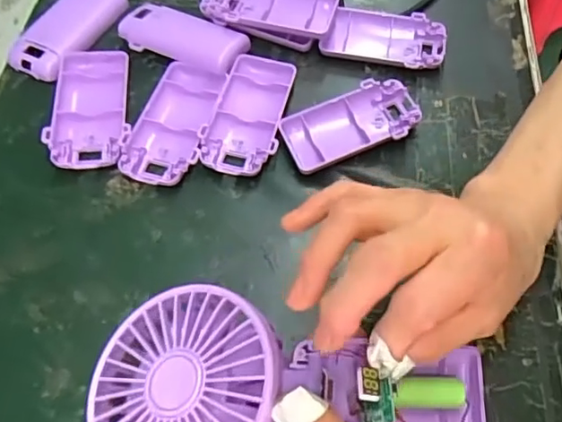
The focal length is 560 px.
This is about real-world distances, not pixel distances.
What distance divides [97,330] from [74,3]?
0.254 metres

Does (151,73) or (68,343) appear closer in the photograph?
(68,343)

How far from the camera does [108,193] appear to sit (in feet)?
1.254

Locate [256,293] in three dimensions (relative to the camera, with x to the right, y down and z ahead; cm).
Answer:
(-1.2, 4.6, 34.8)

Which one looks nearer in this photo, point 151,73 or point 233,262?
point 233,262

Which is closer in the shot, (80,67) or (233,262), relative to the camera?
(233,262)

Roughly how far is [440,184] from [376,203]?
139 mm

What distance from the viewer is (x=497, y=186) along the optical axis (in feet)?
0.929

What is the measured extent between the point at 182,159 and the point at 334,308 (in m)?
0.188

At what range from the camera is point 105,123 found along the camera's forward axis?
0.396m

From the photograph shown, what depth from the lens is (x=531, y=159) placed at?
28.9cm

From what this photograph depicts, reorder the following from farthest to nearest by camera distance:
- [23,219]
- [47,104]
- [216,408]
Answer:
[47,104] > [23,219] > [216,408]

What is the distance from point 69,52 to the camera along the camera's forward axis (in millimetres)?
416

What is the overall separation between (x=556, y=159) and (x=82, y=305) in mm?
280

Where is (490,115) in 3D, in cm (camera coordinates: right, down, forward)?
(15.5, -7.1, 38.8)

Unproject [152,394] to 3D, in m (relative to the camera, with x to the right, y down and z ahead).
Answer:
(-0.053, 0.077, 0.269)

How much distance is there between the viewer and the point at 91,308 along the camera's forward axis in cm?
35.1

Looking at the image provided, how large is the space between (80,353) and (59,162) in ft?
0.388

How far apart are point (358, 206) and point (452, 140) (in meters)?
0.174

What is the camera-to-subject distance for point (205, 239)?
363 millimetres

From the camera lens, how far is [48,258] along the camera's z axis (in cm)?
36.5

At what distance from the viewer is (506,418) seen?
30.8cm

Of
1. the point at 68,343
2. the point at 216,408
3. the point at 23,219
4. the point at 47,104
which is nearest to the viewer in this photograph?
the point at 216,408
